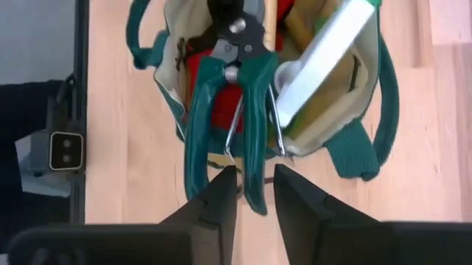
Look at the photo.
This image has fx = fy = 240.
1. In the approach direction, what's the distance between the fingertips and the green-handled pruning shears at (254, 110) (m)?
0.020 m
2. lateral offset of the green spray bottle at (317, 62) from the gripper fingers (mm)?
right: 36 mm
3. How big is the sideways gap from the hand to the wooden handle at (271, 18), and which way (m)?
right: 0.011 m
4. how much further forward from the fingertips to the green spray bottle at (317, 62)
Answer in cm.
4.4 cm
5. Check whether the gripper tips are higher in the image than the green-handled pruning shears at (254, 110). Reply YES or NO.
NO
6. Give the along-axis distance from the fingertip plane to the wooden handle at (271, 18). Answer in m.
0.061 m
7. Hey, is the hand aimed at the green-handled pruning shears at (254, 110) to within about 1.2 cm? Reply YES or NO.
NO
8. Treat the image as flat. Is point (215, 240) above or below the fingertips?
below
